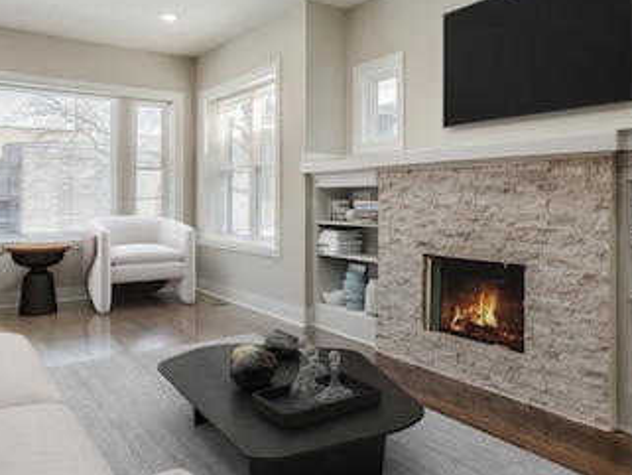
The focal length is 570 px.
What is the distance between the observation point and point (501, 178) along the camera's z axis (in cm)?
306

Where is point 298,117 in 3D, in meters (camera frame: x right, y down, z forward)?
(-0.14, -1.00, 4.61)

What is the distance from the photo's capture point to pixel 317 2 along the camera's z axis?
4485mm

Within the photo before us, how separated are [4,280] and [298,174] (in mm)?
3035

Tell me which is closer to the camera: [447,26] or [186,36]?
[447,26]

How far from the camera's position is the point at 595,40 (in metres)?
2.84

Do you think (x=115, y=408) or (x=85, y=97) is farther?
(x=85, y=97)

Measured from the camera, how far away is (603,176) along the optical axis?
2.55 m

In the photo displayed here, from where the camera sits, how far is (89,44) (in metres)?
5.79

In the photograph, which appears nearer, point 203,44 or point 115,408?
point 115,408

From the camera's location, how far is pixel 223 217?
6.12 metres

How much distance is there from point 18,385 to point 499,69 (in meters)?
2.92

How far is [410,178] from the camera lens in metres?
3.66

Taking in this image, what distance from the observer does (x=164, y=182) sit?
637cm

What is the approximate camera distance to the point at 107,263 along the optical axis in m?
5.11

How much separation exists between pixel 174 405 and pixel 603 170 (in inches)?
92.2

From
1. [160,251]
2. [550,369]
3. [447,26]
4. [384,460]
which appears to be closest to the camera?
[384,460]

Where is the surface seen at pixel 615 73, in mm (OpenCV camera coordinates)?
(1540, -842, 2776)

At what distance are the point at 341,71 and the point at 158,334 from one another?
8.27 feet

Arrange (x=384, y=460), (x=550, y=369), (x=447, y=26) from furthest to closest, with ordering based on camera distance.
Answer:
(x=447, y=26) > (x=550, y=369) > (x=384, y=460)

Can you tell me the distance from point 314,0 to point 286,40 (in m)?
0.44

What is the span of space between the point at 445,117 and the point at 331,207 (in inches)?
51.3

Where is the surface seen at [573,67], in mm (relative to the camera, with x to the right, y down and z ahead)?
(1407, -925, 2953)
